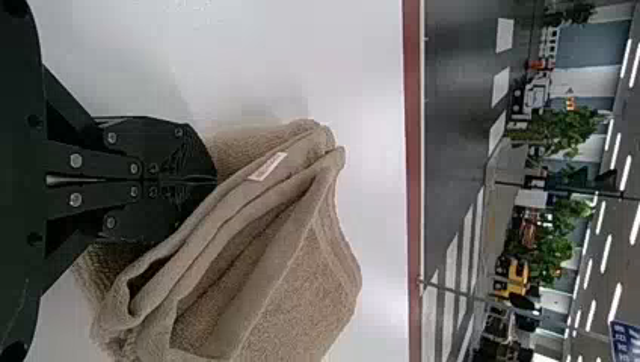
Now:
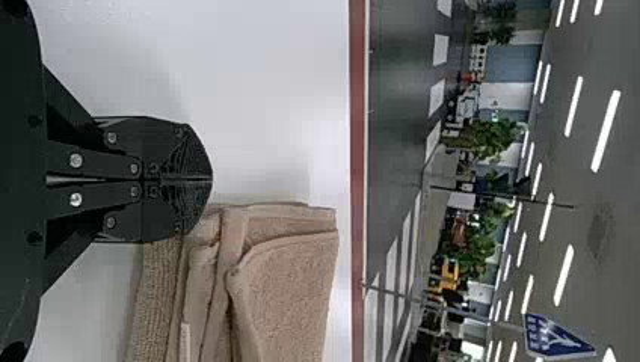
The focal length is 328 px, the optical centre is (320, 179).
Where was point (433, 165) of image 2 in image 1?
[498, 159]
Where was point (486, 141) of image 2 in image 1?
[560, 132]
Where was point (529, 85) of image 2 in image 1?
[613, 68]
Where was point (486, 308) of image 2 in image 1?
[562, 318]
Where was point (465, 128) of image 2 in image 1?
[535, 120]
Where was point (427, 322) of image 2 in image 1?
[492, 327]
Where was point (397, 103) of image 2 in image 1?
[456, 93]
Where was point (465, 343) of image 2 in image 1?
[537, 354]
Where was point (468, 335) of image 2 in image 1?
[541, 347]
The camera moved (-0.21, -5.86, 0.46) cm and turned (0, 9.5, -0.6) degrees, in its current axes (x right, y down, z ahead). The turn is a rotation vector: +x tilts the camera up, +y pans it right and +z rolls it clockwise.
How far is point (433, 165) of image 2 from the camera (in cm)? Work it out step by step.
Match in image 1: (498, 159)
Lens distortion: small
Corrected for the turn = (498, 159) rotated by (0, -9.5, 0.6) degrees = (433, 162)
Parallax in y = 162 − 165 = -3 px, too small to triangulate
Estimated depth ≈ 717.2 cm
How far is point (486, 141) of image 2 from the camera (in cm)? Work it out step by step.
Match in image 1: (560, 132)
Lens distortion: small
Corrected for the turn = (560, 132) rotated by (0, -9.5, 0.6) degrees = (485, 139)
Parallax in y = 139 − 141 = -2 px, too small to triangulate
Estimated depth ≈ 834.2 cm
